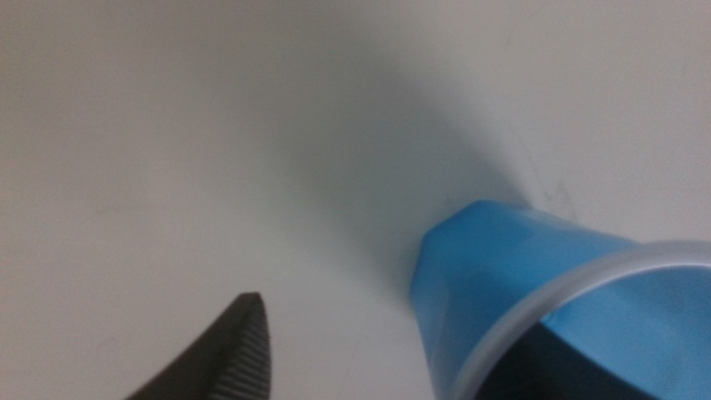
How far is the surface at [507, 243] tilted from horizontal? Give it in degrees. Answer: 43
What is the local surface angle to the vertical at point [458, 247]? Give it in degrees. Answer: 37
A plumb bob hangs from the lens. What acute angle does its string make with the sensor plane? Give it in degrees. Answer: 76
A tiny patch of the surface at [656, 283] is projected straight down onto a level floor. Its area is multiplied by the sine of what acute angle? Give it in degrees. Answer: 83
